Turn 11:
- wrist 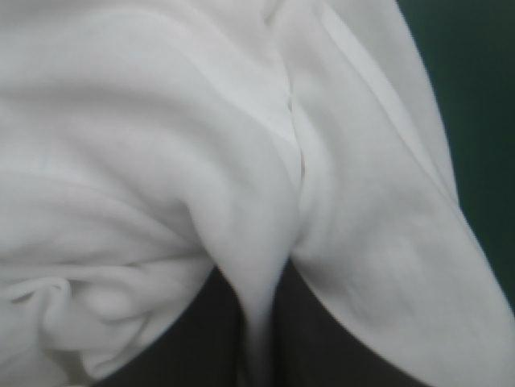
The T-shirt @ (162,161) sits 12.1 cm from the camera.
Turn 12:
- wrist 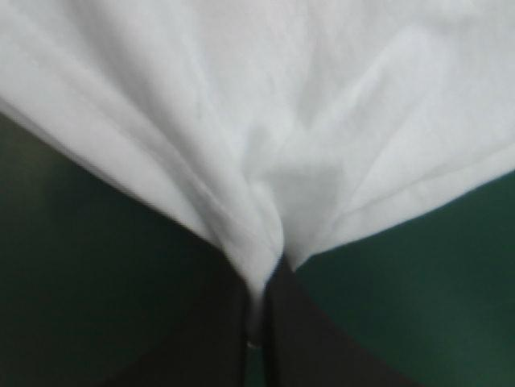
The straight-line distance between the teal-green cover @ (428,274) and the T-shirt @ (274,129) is 6.8 cm.
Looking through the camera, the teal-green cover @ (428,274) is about 12.7 cm away.
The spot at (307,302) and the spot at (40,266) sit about 8.0 cm from each other.
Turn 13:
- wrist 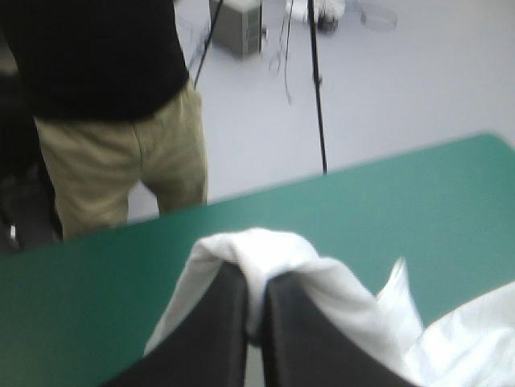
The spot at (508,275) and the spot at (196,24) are 229.5 cm apart.
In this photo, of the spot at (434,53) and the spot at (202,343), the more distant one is the spot at (434,53).
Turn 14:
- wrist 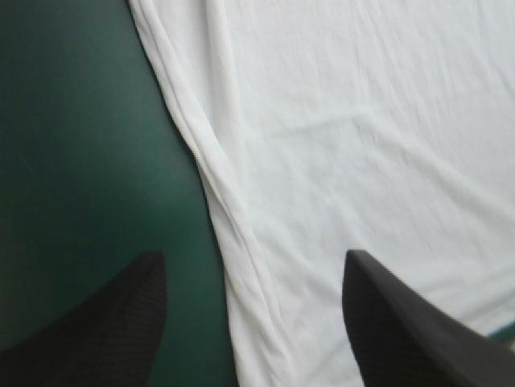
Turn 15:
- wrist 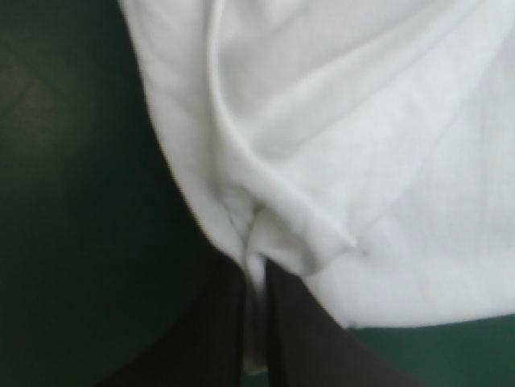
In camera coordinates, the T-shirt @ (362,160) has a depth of 10.6 cm.
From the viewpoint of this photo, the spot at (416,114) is 10.3 cm away.
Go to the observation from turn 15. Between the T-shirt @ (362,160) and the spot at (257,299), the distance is 4.6 cm.
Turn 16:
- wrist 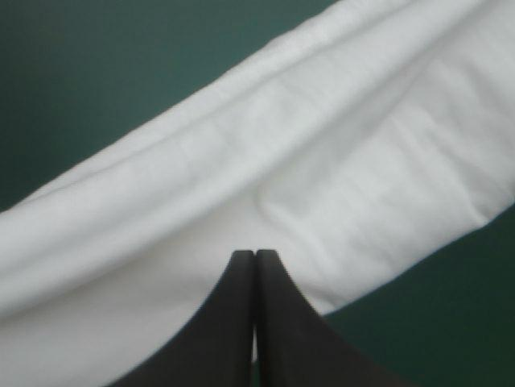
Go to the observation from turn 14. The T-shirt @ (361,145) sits 29.8 cm from the camera.
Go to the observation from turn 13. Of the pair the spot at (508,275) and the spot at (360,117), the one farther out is the spot at (360,117).
